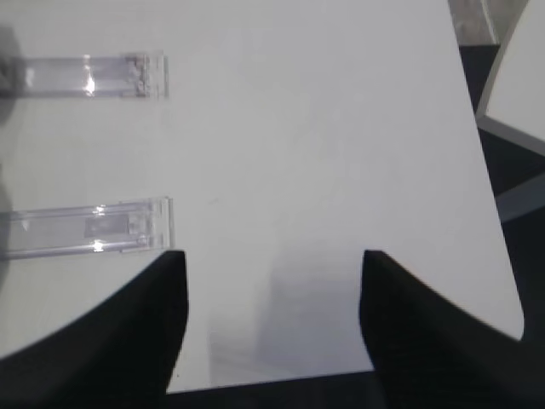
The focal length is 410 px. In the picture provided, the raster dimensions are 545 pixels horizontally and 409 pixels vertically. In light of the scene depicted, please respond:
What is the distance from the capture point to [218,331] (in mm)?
298

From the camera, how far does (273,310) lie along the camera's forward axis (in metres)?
0.31

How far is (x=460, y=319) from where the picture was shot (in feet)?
0.27

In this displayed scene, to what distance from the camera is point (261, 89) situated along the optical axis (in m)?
0.36

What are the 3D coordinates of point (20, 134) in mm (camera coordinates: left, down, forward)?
(194, -44, 321)

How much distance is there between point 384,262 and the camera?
10.8 centimetres

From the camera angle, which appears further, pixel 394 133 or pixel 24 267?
pixel 394 133

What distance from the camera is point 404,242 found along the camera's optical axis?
0.34 metres

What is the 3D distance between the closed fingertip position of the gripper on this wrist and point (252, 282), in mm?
194

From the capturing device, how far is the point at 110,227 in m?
0.31

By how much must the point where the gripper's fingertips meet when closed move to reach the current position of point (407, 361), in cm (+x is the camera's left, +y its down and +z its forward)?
(-2.8, 1.0, -3.5)

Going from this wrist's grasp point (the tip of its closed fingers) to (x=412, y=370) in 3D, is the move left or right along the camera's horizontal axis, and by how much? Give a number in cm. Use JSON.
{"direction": "right", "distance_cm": 2.8}

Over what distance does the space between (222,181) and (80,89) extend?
0.14m

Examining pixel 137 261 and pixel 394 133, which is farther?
pixel 394 133

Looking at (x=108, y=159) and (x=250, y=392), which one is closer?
(x=250, y=392)

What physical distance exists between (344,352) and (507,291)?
14.2cm

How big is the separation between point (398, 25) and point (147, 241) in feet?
0.97

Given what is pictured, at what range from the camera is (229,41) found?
0.36m

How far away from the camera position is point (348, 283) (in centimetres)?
32.0

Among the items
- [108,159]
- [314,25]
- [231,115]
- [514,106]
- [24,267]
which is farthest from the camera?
[514,106]

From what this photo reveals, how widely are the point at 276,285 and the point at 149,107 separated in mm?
175

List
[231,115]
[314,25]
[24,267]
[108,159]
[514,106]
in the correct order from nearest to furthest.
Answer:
[24,267]
[108,159]
[231,115]
[314,25]
[514,106]

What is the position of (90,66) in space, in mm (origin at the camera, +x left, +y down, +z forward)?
(150, -101, 342)

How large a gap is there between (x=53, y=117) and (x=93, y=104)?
1.22 inches

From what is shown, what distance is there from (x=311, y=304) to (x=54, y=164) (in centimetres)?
22.1

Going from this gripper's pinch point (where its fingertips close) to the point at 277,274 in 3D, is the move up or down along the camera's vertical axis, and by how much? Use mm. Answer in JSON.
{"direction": "down", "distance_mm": 38}

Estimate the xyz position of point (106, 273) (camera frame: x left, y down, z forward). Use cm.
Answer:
(12.1, 5.9, 30.1)
